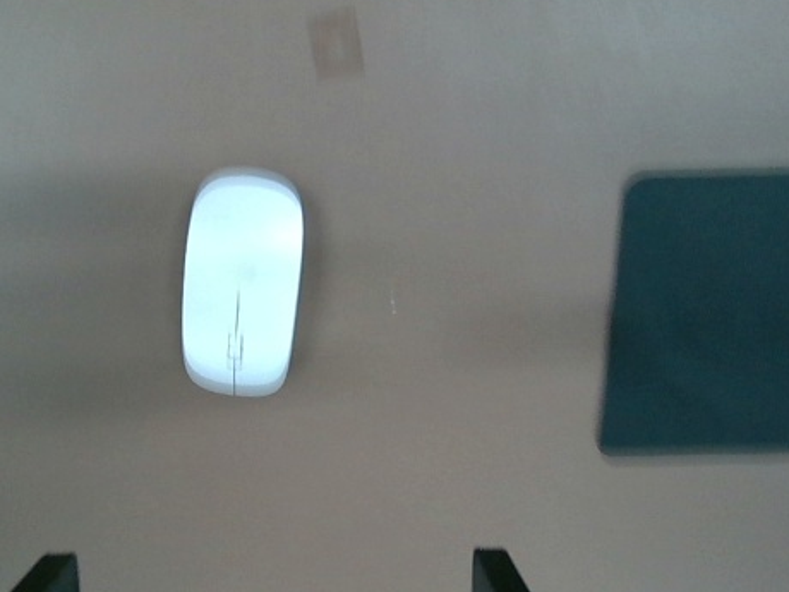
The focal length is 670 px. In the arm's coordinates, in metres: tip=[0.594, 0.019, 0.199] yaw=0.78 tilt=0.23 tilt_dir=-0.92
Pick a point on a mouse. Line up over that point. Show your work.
Mouse: pixel (244, 239)
Where the gripper would land: (311, 308)
Gap right in the image ≈ -0.033 m
Gap up in the image ≈ 0.039 m
Image right, in the arm's axes = (cos(yaw), sin(yaw)) = (cos(0.78), sin(0.78)) = (0.711, 0.703)
Image up, in the arm's axes = (-sin(yaw), cos(yaw)) = (-0.703, 0.711)
Move = gap right × image right + gap up × image up = -0.033 × (0.711, 0.703) + 0.039 × (-0.703, 0.711) = (-0.051, 0.005) m
Target = tip + move = (0.594, 0.019) + (-0.051, 0.005) = (0.543, 0.024) m
Distance to move = √((-0.051)² + 0.005²) = 0.051 m
Already lined up (within 0.02 m)? 0.051 ≥ 0.02, so no
